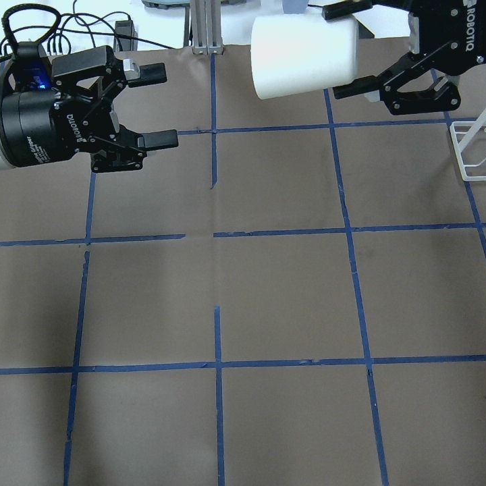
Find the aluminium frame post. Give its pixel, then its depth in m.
(206, 15), 0.973 m
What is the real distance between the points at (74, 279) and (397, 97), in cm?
63.9
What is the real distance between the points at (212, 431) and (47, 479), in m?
0.26
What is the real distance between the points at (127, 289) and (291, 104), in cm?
51.5
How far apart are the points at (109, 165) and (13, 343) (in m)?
0.44
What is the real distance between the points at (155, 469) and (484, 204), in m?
0.74
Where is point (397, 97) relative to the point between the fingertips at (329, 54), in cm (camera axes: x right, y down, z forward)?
6.3, 3.5, 0.8
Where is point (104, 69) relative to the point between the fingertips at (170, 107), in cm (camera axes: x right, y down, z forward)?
-5.5, -1.5, -6.7
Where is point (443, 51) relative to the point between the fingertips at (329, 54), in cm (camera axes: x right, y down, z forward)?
8.5, 0.9, -2.7
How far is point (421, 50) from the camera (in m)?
0.39
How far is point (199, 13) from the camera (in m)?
0.97
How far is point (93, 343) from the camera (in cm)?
80.9
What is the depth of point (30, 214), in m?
0.93
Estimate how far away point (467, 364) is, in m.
0.77
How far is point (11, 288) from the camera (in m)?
0.86
